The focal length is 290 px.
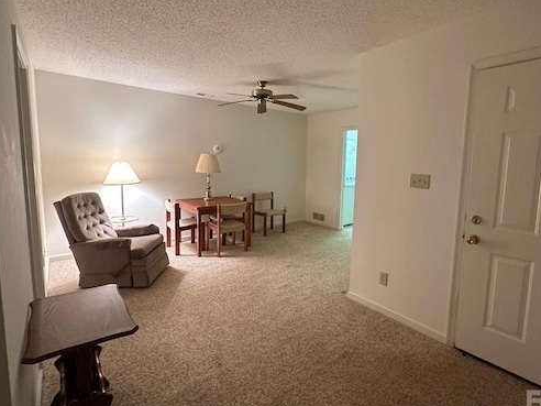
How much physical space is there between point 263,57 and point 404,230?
205 cm

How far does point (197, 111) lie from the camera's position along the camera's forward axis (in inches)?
185

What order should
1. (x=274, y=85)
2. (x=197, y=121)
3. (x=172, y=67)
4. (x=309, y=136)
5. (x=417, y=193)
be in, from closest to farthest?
(x=417, y=193) → (x=172, y=67) → (x=274, y=85) → (x=197, y=121) → (x=309, y=136)

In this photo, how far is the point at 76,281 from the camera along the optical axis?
330cm

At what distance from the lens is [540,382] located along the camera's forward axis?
5.59 ft

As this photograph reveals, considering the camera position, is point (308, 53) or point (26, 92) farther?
point (308, 53)

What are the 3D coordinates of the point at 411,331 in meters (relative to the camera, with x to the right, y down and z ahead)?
(1.15, 1.03, 2.30)

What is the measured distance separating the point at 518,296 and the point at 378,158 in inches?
53.6

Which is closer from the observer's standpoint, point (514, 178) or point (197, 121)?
point (514, 178)

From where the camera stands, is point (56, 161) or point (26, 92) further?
point (56, 161)

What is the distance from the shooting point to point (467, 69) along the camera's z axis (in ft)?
6.01

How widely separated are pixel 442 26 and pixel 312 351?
8.18 ft

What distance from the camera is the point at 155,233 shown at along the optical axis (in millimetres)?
3706

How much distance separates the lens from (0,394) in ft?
3.18

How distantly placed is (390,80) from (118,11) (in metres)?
2.08

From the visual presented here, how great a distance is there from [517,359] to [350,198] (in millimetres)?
4145

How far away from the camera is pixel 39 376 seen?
1.83 m

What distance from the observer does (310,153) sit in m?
6.07

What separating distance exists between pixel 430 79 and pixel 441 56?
163 mm

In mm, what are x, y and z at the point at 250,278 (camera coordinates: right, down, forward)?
(-214, 857, 3349)

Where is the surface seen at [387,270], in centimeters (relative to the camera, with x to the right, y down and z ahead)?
(104, 58, 249)

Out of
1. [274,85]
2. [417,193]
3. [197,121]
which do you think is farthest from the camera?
[197,121]

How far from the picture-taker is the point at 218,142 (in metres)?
5.01
